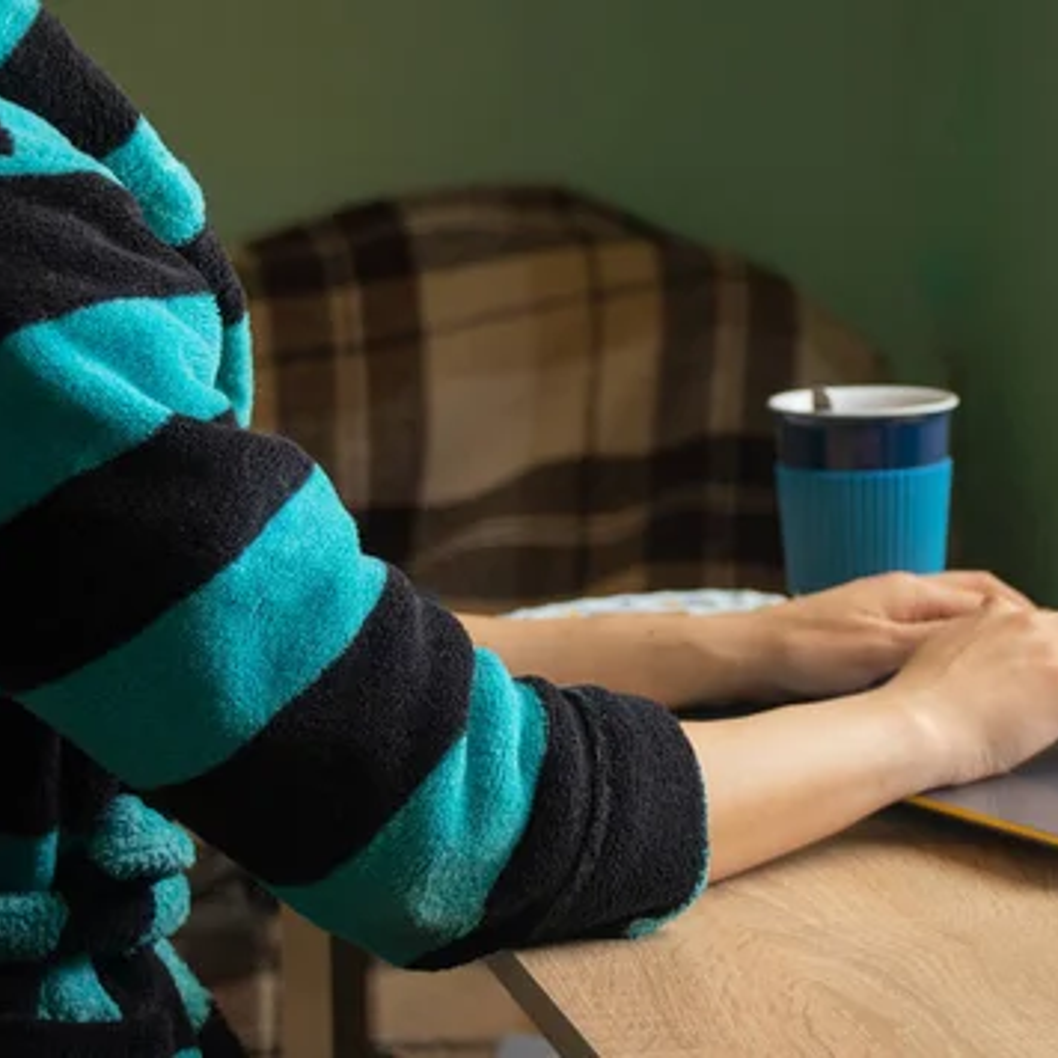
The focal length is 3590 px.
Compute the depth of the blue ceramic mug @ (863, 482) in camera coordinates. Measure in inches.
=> 70.5in
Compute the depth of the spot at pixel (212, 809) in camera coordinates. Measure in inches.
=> 49.1in
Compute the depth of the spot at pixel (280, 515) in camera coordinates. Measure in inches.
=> 49.1in
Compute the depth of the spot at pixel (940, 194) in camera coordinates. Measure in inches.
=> 98.2in
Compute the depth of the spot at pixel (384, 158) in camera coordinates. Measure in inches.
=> 97.8in
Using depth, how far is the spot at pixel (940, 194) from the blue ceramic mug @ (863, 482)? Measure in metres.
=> 0.736m
